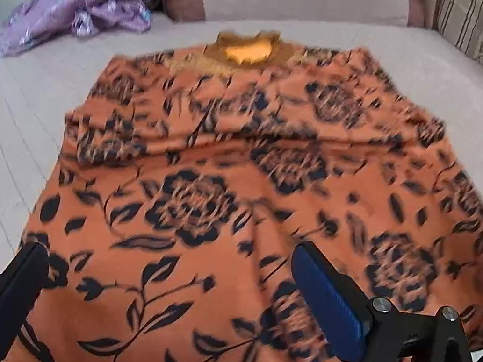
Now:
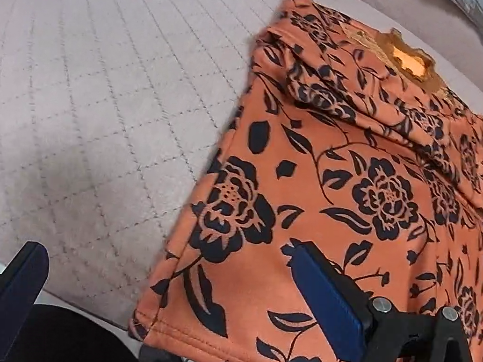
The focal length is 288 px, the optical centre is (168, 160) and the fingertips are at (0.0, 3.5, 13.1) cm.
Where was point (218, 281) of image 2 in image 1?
[36, 324]
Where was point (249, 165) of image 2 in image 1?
[42, 233]
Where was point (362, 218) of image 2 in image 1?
[159, 236]
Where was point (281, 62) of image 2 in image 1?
[77, 137]
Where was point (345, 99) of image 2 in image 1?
[133, 137]
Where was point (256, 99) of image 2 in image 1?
[53, 179]
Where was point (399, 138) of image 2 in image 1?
[210, 138]
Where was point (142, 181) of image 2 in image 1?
out of view
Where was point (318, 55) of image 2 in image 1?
[109, 112]
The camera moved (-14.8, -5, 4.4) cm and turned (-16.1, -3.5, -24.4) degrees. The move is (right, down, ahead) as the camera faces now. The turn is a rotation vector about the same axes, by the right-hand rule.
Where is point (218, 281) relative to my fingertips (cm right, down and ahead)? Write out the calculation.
Match in image 1: (36, 324)
Lens distortion: too large to triangulate
Depth ≈ 15.7 cm
Right of the camera ≈ 3.0 cm
Down from the camera ≈ 7.1 cm
Offset = (right, down, depth) − fingertips = (3.0, 7.1, 15.7) − (0.0, 3.5, 13.1) = (3.0, 3.6, 2.6) cm
Would the fingertips close on that exact spot? no
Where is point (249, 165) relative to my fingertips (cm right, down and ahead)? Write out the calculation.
Match in image 1: (42, 233)
Lens distortion: too large to triangulate
Depth ≈ 18.6 cm
Right of the camera ≈ 5.4 cm
Down from the camera ≈ 0.3 cm
Offset = (right, down, depth) − fingertips = (5.4, 0.3, 18.6) − (0.0, 3.5, 13.1) = (5.4, -3.2, 5.5) cm
Would the fingertips close on that exact spot? no
